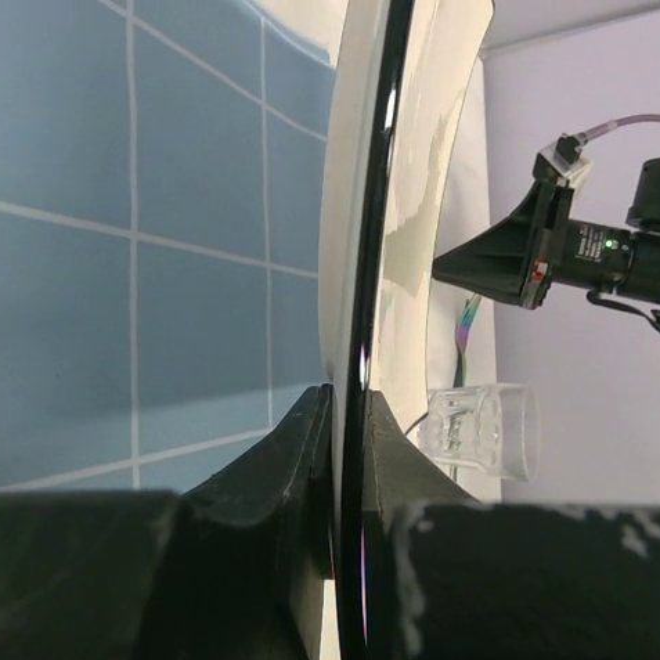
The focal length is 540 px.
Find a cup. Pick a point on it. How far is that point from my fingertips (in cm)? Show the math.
Where the fingertips would meet: pixel (351, 396), depth ≈ 15.0 cm
Cup: pixel (483, 428), depth ≈ 44.5 cm
Forward = object depth - fingertip depth = 44.5 - 15.0 = 29.5 cm
Right of the fingertips ≈ 9.9 cm
Down from the fingertips ≈ 5.8 cm
Total distance = √(forward² + right² + down²) = √(29.5² + 9.9² + 5.8²) = 31.7 cm
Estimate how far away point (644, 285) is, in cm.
43.8
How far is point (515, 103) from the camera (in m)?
0.783
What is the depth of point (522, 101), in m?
0.779
